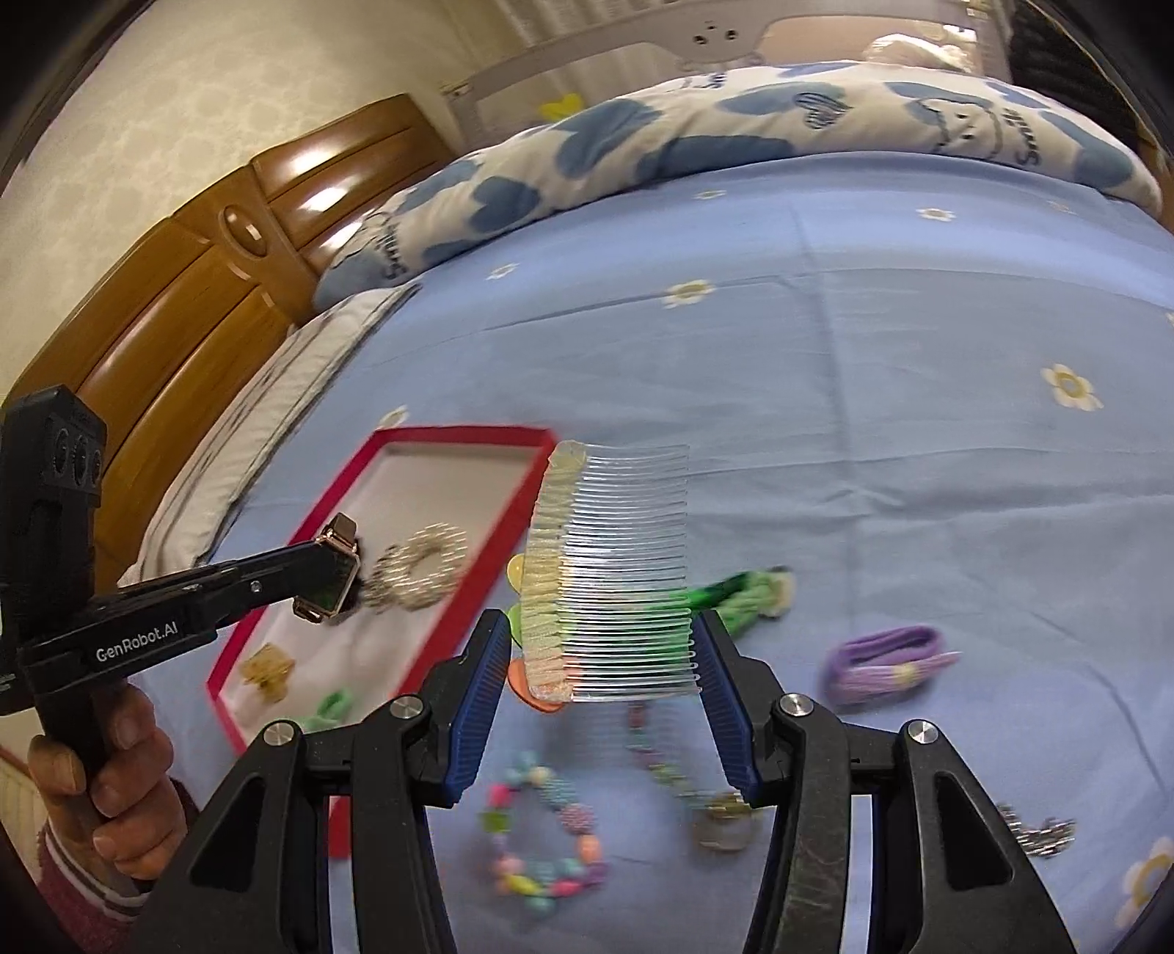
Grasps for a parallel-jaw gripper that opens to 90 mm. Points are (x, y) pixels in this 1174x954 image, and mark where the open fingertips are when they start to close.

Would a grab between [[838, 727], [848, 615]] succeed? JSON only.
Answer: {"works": true}

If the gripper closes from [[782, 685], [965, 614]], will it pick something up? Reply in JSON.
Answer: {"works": true}

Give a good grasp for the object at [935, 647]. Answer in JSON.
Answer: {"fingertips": [[798, 680], [974, 660]]}

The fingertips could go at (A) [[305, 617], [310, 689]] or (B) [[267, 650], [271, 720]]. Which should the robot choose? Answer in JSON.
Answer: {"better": "B", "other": "misses"}

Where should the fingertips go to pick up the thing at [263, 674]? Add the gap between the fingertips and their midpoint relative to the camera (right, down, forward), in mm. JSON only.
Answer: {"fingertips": [[276, 642], [281, 713]], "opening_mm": 69, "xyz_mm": [-231, 124, 251]}

